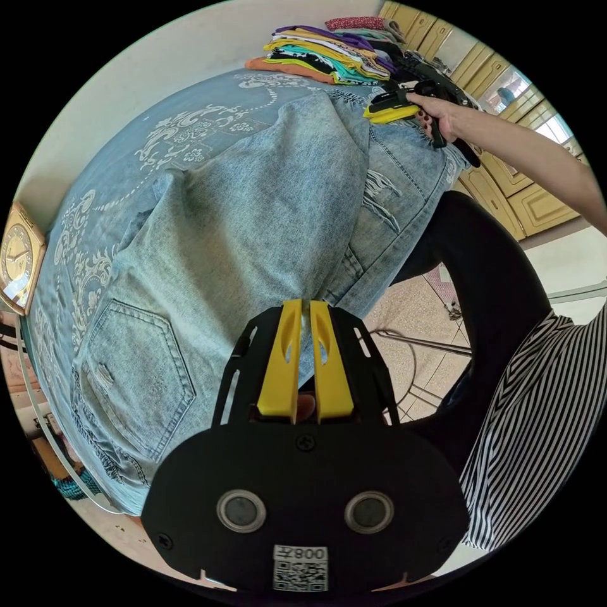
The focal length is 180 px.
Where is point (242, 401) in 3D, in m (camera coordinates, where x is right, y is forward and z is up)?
(-0.026, 0.063, -0.037)

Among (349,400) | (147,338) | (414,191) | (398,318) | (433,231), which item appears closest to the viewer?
(349,400)

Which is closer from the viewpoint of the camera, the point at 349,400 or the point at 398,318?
the point at 349,400

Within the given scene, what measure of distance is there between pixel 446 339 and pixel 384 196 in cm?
108.7

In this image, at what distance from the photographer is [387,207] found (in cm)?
21.9

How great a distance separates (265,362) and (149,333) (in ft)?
0.653

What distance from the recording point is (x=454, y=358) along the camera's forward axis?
36.92 inches

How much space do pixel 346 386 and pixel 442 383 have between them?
135.2 centimetres

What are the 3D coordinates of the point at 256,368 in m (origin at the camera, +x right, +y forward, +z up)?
(-0.023, 0.077, -0.026)

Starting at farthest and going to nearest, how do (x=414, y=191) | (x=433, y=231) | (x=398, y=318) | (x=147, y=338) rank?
1. (x=398, y=318)
2. (x=433, y=231)
3. (x=414, y=191)
4. (x=147, y=338)

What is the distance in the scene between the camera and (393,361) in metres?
0.875

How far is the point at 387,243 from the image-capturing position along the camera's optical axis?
0.219 meters

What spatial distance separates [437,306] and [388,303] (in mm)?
361

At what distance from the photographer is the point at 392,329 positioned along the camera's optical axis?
0.853 meters

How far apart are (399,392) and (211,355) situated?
3.529 feet

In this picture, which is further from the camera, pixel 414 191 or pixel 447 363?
pixel 447 363

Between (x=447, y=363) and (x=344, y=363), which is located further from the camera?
(x=447, y=363)

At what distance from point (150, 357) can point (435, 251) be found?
22.66 inches

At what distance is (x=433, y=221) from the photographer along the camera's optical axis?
0.303 m

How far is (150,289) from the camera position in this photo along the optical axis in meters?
0.163

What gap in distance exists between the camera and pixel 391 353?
0.867 metres

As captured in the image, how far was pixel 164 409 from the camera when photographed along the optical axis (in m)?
0.165

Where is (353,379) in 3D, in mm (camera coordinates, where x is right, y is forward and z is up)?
(20, 73, -30)
